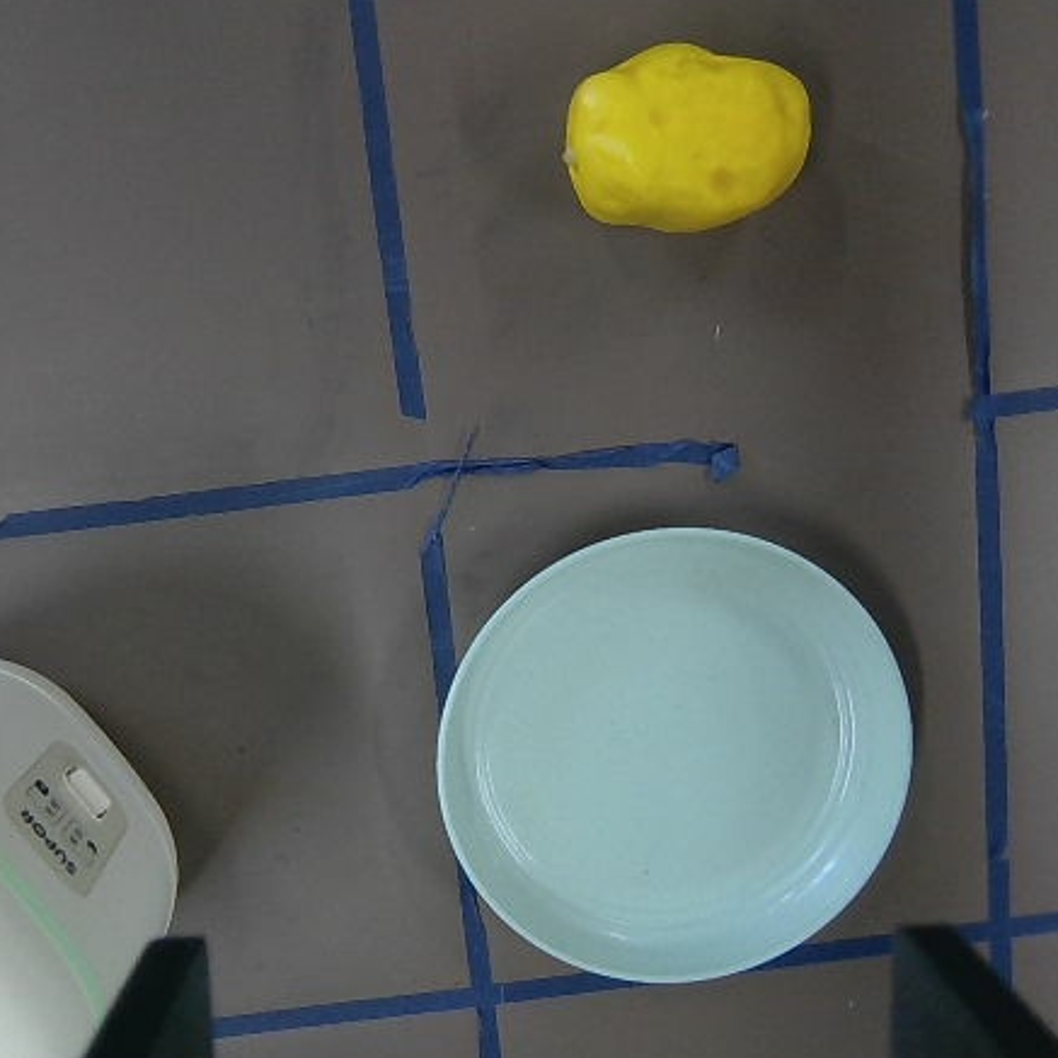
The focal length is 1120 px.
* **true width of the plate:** 19 centimetres
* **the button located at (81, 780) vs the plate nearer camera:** The button
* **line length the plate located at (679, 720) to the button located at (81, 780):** 24 centimetres
